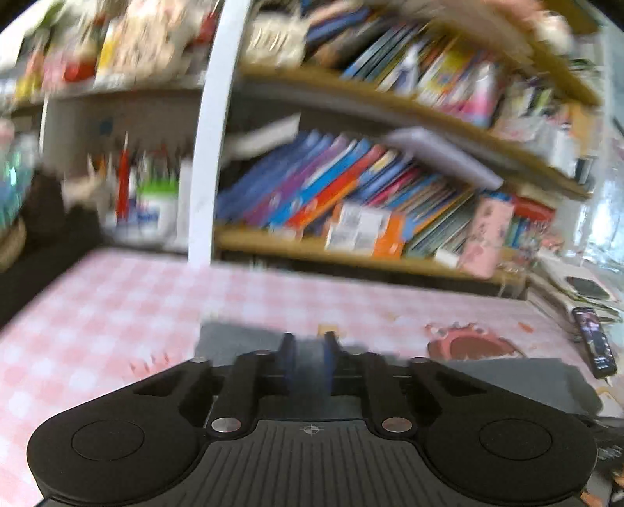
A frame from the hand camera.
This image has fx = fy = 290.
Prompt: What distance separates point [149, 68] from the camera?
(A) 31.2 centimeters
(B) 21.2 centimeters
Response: A

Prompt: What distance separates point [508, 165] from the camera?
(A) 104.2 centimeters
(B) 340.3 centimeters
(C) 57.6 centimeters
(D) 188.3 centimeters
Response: C

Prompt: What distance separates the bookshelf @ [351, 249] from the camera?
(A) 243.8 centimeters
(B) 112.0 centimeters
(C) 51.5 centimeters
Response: C

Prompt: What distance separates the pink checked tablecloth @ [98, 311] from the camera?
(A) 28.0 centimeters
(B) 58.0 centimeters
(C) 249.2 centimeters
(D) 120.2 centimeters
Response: A

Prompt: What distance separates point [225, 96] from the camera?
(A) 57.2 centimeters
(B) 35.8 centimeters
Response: B

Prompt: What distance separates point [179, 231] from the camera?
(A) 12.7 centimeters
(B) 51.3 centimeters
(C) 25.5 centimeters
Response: B

